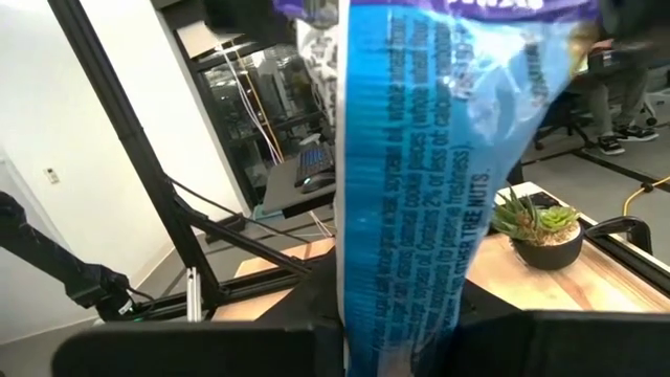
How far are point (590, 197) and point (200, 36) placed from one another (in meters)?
3.812

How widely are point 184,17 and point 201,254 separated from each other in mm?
3373

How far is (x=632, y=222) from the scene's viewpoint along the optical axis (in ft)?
1.744

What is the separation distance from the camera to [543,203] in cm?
70.0

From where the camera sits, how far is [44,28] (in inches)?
110.29

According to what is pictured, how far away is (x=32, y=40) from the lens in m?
2.719

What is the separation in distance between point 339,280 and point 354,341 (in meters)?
0.014

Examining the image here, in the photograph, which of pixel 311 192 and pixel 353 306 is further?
pixel 311 192

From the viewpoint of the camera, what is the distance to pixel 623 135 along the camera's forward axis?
291.7 cm

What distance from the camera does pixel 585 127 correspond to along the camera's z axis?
2996 mm

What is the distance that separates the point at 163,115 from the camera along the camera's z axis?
3460mm

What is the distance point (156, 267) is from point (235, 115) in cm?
189.7

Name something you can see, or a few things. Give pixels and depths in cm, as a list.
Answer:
- blue wrapper (419, 189): 5.5 cm

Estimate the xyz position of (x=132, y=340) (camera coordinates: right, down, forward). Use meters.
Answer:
(-0.021, 0.015, 0.033)

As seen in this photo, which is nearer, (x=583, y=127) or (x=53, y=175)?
(x=53, y=175)

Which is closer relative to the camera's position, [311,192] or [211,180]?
[311,192]

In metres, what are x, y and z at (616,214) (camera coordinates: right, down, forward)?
(1.694, 0.154, 2.037)

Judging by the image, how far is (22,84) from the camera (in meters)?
2.606
